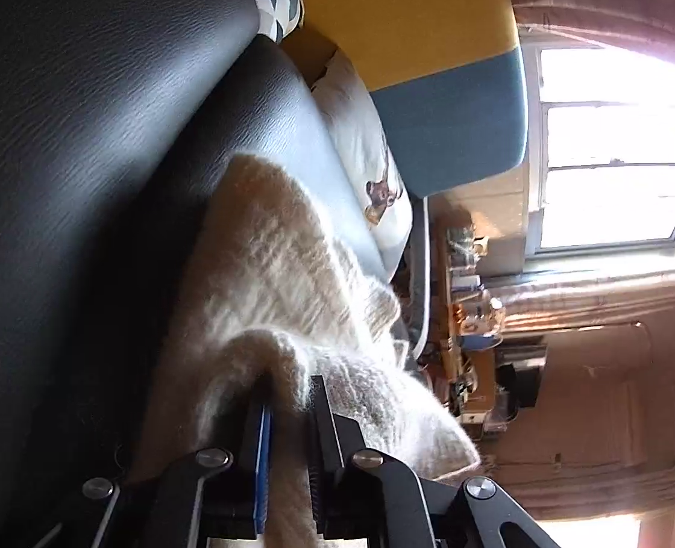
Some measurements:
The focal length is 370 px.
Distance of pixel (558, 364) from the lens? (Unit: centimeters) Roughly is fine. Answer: Around 251cm
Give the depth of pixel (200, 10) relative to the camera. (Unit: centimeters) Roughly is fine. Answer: Around 16cm
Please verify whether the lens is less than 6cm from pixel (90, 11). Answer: No
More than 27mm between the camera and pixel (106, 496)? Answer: Yes
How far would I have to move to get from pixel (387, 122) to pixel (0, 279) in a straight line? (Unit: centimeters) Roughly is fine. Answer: Around 88cm
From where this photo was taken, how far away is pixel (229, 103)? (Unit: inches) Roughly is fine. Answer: Around 7in
